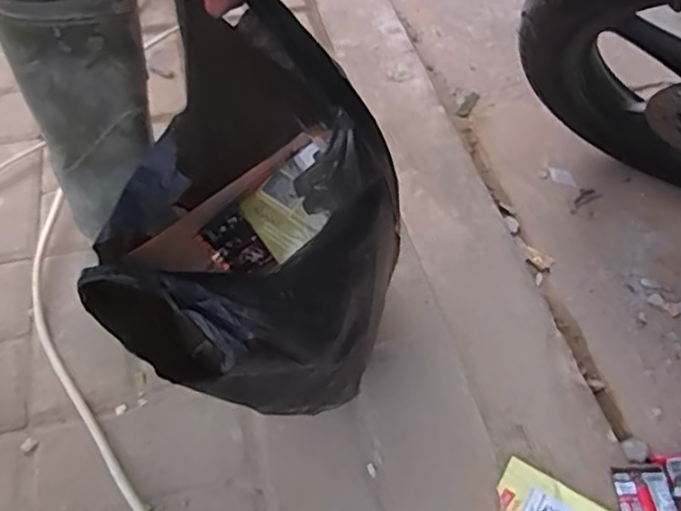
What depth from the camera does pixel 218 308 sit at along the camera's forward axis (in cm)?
37.3

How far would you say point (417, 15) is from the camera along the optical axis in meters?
1.004

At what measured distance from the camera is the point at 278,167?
1.612ft

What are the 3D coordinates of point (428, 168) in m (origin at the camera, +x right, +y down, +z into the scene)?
(0.117, -0.115, 0.827)

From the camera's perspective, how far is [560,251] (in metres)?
0.742

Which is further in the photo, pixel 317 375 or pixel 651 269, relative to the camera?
pixel 651 269

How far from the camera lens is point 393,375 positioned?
64.4 centimetres

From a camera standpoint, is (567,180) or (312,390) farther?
(567,180)

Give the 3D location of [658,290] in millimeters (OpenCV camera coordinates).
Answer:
(362, 40, 703)

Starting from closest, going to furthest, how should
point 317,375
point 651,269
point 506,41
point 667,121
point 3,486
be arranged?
point 317,375, point 3,486, point 667,121, point 651,269, point 506,41

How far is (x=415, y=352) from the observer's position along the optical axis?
25.99 inches

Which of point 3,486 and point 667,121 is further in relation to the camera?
point 667,121

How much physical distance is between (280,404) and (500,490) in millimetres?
240

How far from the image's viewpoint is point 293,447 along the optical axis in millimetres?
602

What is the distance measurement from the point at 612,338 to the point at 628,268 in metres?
0.101

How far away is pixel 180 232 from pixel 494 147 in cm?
53.2

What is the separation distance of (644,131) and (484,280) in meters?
0.253

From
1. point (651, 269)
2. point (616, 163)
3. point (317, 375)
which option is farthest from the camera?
point (616, 163)

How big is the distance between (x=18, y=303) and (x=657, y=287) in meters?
0.715

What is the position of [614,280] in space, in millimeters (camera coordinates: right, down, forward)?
(319, 30, 719)

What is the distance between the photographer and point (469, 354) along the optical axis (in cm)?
65.9

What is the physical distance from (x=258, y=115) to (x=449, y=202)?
1.091ft

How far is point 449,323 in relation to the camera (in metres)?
0.682
